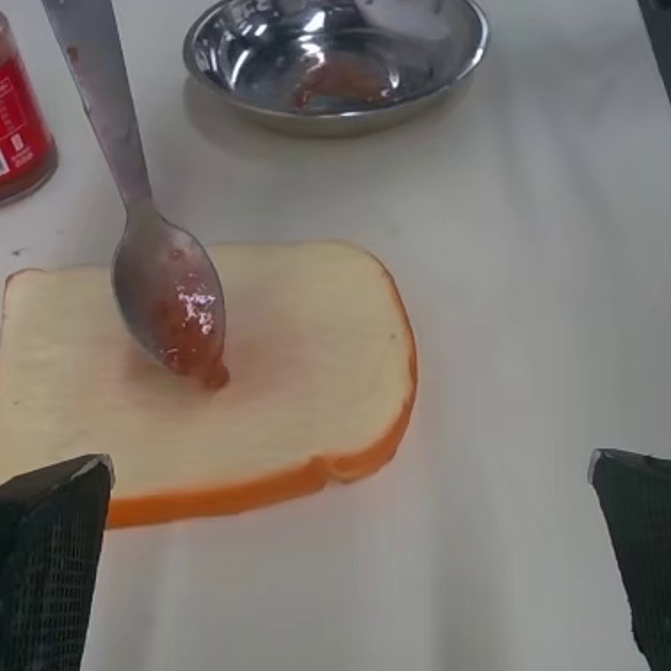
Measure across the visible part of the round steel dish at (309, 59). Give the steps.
True size ~ 13.2 cm
Edges: (185, 59), (479, 59)
Size in pixels = 479 - 185 = 294 px
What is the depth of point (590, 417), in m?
0.206
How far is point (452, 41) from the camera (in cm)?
32.8
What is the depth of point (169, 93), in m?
0.343
